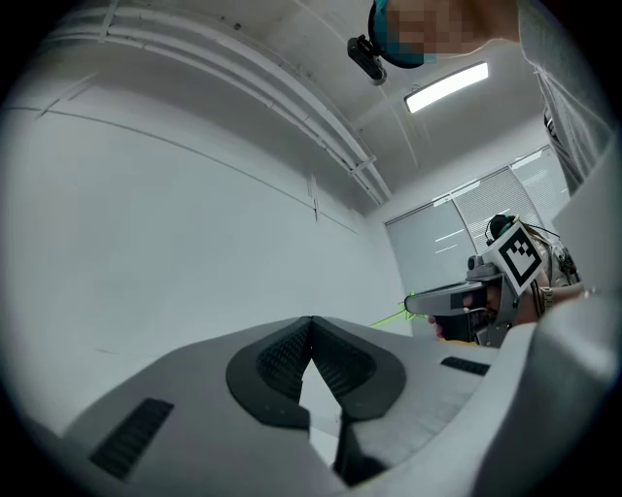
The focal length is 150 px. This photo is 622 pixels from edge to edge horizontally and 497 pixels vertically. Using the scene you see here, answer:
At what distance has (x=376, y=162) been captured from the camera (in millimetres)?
2348

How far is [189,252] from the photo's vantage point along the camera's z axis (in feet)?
1.771

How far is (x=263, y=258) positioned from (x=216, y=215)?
0.357 m

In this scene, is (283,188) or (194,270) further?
(283,188)

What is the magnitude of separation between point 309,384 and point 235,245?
2.987 ft

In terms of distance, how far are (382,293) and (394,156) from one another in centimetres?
230.5

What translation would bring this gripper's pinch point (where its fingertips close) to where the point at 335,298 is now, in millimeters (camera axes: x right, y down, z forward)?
(199, 350, 1024)

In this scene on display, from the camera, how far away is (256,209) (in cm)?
90.9

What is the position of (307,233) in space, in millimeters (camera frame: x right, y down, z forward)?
(-20, -124, 1192)

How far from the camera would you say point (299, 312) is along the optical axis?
855 millimetres

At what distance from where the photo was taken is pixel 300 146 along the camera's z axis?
185.9 cm

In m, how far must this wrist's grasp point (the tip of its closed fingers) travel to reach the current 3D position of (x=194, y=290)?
0.645

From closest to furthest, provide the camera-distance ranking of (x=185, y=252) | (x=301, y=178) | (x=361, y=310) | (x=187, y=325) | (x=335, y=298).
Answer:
(x=187, y=325), (x=185, y=252), (x=335, y=298), (x=361, y=310), (x=301, y=178)

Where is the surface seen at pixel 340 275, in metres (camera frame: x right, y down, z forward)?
(0.278, 0.244, 1.303)

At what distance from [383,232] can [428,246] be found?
66.5cm

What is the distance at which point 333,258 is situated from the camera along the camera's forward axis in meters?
1.318

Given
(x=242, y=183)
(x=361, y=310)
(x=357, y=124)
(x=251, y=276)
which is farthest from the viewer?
(x=357, y=124)

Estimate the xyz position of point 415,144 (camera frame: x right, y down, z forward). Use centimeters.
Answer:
(177.7, -176.7, 184.1)

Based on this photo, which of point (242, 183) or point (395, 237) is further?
point (395, 237)

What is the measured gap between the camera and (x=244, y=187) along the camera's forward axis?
89.9cm

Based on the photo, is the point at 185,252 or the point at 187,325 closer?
the point at 187,325

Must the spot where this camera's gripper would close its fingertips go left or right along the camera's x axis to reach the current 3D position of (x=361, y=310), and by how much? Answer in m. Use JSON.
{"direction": "right", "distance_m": 0.491}

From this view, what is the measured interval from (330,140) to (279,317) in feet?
4.991

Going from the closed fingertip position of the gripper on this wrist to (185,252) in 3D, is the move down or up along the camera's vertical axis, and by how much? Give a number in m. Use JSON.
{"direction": "up", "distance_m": 0.034}

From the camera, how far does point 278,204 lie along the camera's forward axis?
1.082 meters

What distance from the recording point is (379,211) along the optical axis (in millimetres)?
2190

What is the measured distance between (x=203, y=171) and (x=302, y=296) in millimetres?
996
